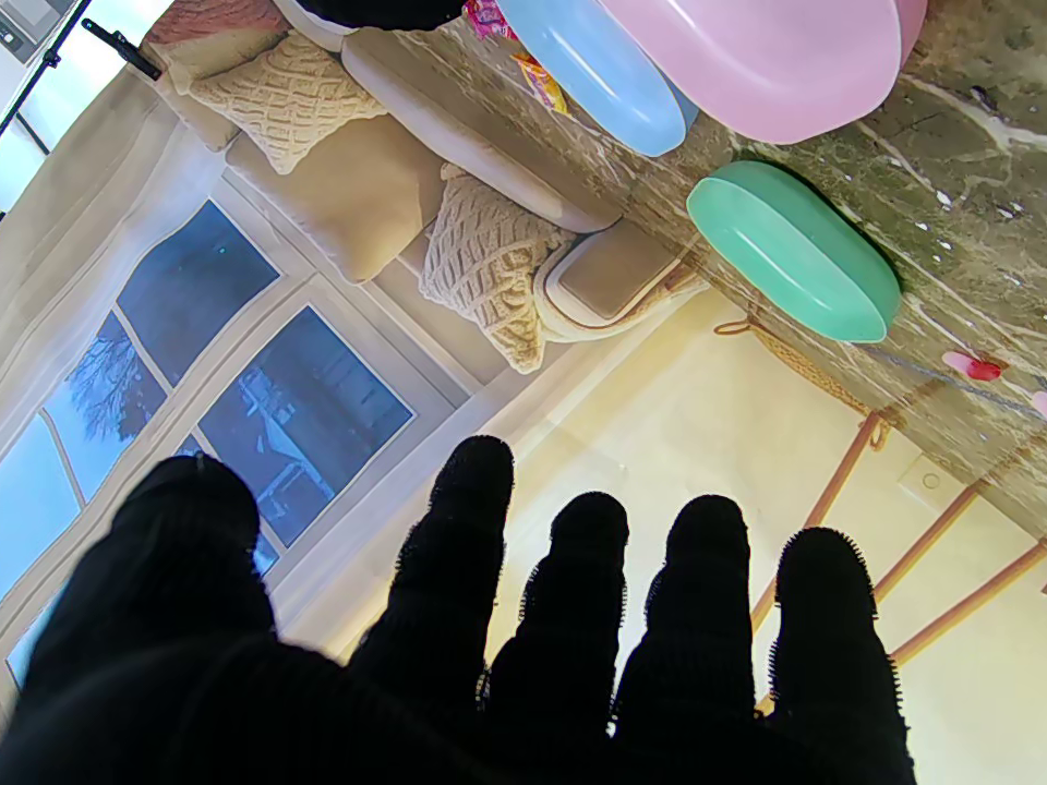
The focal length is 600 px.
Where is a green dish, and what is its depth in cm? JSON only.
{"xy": [775, 230], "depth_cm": 31.0}
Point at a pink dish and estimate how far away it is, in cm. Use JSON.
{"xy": [784, 67], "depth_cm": 21.1}
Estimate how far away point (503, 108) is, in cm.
62.2
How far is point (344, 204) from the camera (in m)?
0.791
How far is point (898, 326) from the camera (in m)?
0.346
